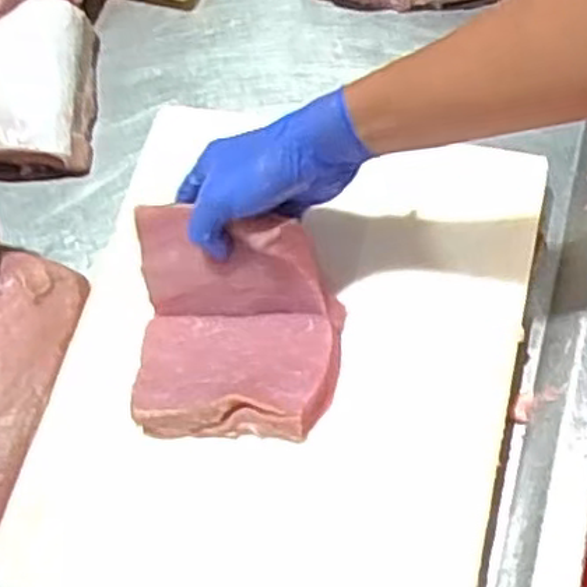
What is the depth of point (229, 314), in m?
0.524
